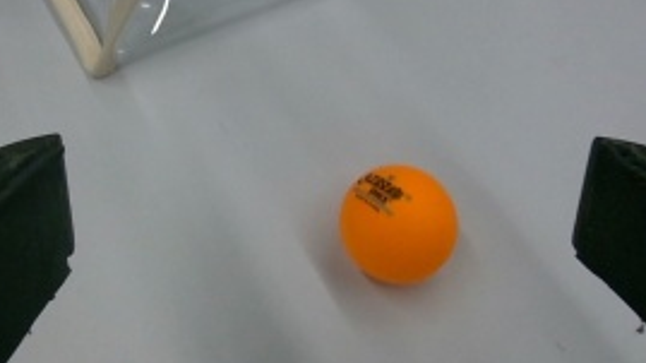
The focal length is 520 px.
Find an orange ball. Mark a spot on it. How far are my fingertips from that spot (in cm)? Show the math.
Where the fingertips would meet: pixel (318, 152), depth ≈ 11.2 cm
Orange ball: pixel (397, 224), depth ≈ 16.1 cm
Forward = object depth − fingertip depth = 16.1 − 11.2 = 4.9 cm
Right of the fingertips ≈ 2.8 cm
Down from the fingertips ≈ 2.5 cm
Distance = √(forward² + right² + down²) = √(4.9² + 2.8² + 2.5²) = 6.2 cm
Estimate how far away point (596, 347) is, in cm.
17.8
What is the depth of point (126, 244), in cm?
19.2
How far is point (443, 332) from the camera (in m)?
0.18
